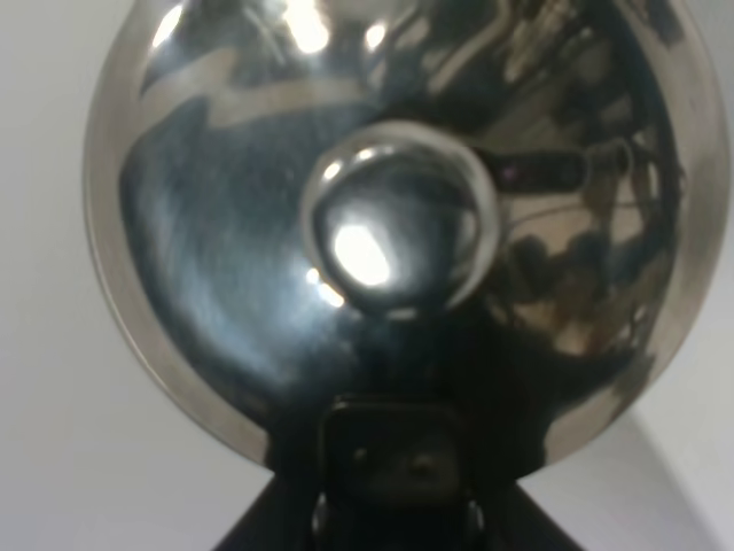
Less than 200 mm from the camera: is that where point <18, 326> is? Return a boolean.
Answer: false
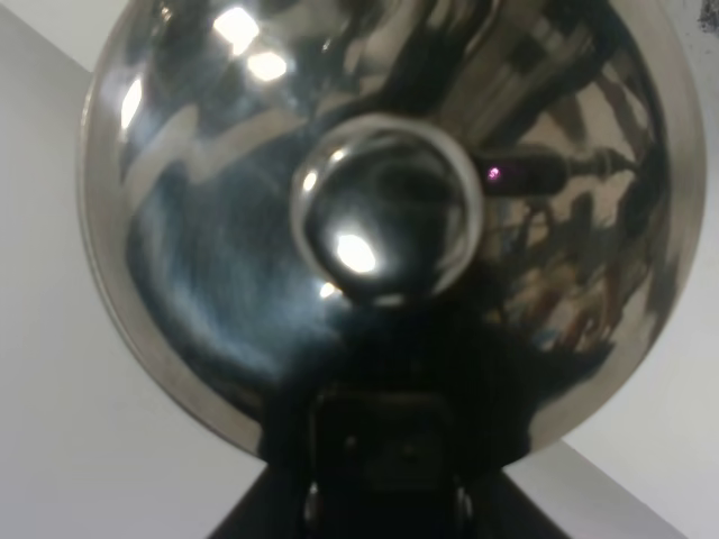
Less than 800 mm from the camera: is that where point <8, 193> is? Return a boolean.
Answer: true
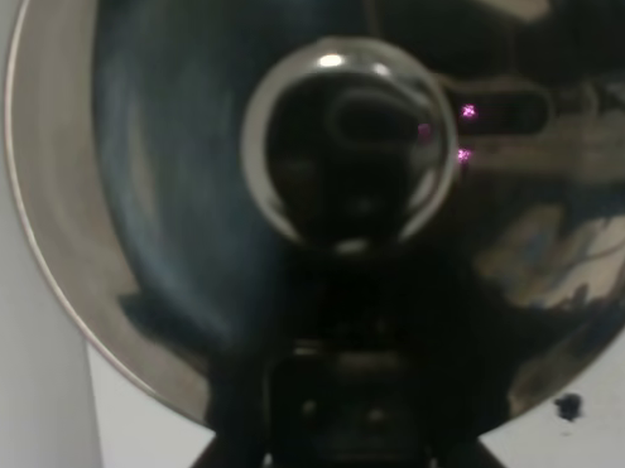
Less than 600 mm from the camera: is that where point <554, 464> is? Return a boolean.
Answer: true
